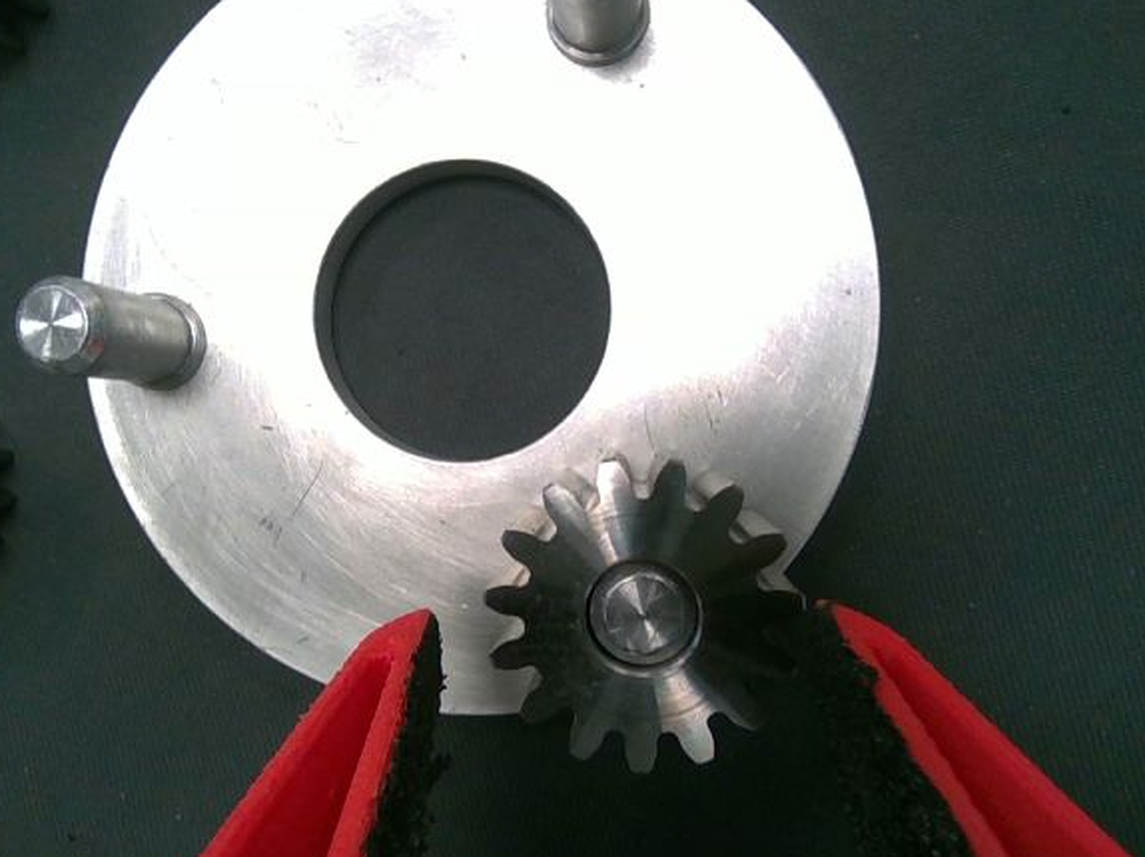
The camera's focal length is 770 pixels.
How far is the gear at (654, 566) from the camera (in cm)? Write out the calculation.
Physical span ≈ 3.4 cm
Edges: (617, 729), (678, 463)
Span in the image = √((678 - 617)² + (729 - 463)²) = 273 px
Distance = focal length × physical span / span in the image = 770 × 3.4 / 273 = 9.6 cm
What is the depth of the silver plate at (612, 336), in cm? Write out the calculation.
Physical span ≈ 10.9 cm
Edges: (208, 336), (876, 336)
Span in the image = 876 - 208 = 668 px
Distance = focal length × physical span / span in the image = 770 × 10.9 / 668 = 12.6 cm
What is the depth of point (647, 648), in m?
0.094
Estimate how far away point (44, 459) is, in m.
0.139
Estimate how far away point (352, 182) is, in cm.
12.7
